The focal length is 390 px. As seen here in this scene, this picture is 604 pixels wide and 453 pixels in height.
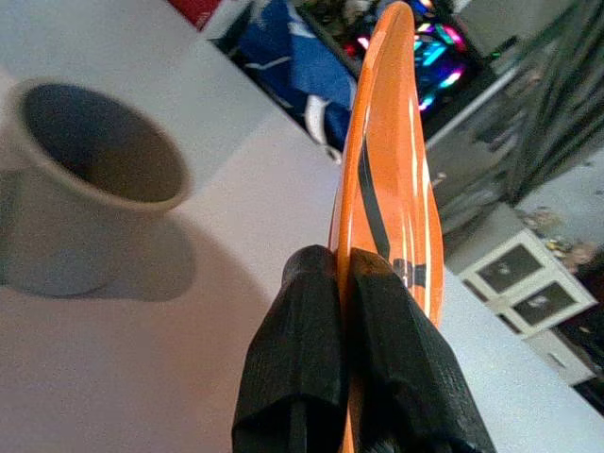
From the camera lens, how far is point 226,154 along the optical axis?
1.434 feet

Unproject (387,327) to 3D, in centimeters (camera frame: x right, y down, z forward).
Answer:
(1.4, 1.7, 6.5)

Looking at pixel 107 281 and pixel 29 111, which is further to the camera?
pixel 107 281

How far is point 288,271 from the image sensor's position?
8.5cm

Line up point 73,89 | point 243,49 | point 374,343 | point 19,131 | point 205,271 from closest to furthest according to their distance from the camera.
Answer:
1. point 374,343
2. point 19,131
3. point 73,89
4. point 205,271
5. point 243,49

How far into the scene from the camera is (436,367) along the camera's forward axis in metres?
0.062

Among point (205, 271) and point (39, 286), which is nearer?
point (39, 286)

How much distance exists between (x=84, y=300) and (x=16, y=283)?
0.105 ft

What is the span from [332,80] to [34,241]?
2.341 feet

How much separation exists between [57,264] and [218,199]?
0.643 ft

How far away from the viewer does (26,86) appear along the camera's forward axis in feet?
0.526

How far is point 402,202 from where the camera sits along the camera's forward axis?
0.195 metres

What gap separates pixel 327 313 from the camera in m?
0.068

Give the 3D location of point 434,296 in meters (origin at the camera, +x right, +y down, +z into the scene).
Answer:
(0.077, 0.042, 0.229)

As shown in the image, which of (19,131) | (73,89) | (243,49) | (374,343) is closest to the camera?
(374,343)

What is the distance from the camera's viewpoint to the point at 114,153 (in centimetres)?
21.5

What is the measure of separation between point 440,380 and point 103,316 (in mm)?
197

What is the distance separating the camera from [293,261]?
0.087 meters

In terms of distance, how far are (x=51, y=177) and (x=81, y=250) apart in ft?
0.132

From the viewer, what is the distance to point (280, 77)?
30.25 inches

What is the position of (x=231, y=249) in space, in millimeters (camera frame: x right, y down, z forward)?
(-63, 20, 328)

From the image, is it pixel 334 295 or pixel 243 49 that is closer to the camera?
pixel 334 295

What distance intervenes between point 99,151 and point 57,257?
69mm
